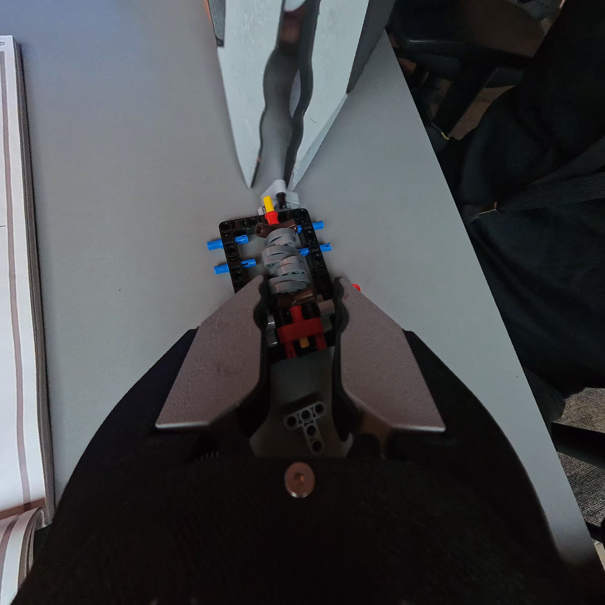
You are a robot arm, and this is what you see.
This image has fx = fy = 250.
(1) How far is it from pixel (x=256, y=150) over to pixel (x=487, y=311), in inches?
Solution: 7.5 in.
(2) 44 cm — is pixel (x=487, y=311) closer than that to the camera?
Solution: Yes.
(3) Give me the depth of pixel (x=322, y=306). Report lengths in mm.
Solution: 130 mm.
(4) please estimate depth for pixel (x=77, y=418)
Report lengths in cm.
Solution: 11.8 cm.
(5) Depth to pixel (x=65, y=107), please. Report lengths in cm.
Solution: 15.7 cm.
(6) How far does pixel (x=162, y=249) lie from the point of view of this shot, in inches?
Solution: 5.8 in.
